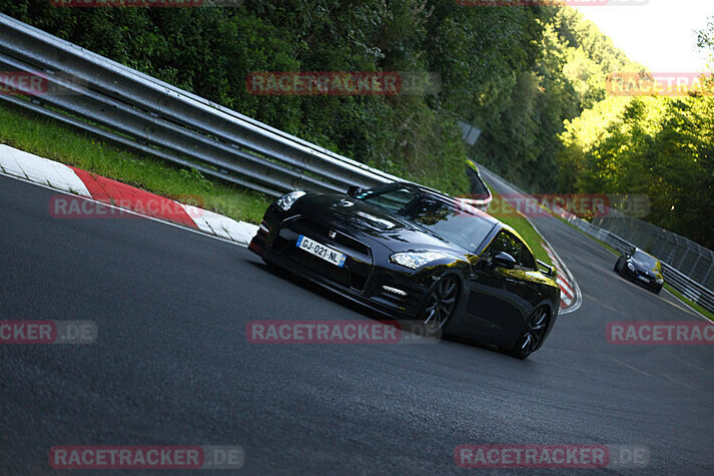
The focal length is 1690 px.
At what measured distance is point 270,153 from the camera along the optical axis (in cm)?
2491

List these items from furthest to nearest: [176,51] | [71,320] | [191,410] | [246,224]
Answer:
1. [176,51]
2. [246,224]
3. [71,320]
4. [191,410]

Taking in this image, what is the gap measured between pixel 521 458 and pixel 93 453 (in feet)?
13.8

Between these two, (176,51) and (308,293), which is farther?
(176,51)

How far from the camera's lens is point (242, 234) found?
2043cm

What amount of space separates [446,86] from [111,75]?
3699 cm

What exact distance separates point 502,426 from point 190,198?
10.4 metres

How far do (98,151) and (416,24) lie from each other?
85.5 ft

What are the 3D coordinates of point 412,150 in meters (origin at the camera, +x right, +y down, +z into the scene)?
(1.72, -2.72, 52.75)

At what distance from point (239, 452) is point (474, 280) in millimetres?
10188

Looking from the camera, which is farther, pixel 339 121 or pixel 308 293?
pixel 339 121

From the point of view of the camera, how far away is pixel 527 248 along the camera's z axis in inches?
792

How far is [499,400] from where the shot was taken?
1310cm

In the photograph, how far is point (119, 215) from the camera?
1659 cm

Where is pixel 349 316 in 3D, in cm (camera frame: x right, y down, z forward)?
(-6, 70, 1516)

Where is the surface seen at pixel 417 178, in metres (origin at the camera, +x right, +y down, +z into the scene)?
(1.83, -1.80, 51.44)

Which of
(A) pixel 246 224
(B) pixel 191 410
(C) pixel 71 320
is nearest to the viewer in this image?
(B) pixel 191 410

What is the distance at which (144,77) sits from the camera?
2235 cm

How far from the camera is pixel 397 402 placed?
10.6 metres

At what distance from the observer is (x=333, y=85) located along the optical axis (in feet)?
124

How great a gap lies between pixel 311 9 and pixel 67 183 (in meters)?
20.8

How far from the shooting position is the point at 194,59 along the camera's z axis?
29469mm

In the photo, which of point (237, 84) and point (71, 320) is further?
point (237, 84)
